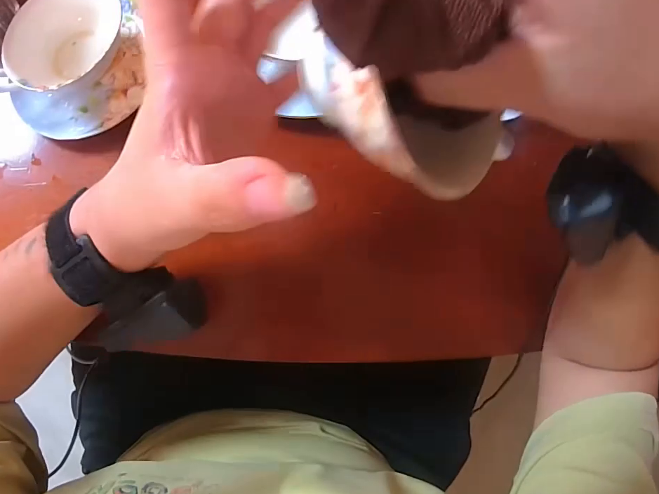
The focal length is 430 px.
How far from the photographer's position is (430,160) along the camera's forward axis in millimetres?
170

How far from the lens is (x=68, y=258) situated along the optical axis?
19.1cm

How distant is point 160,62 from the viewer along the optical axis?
5.89 inches

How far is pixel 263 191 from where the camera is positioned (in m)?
0.123

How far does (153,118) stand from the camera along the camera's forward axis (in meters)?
0.156

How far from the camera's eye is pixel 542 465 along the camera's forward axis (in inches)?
10.06
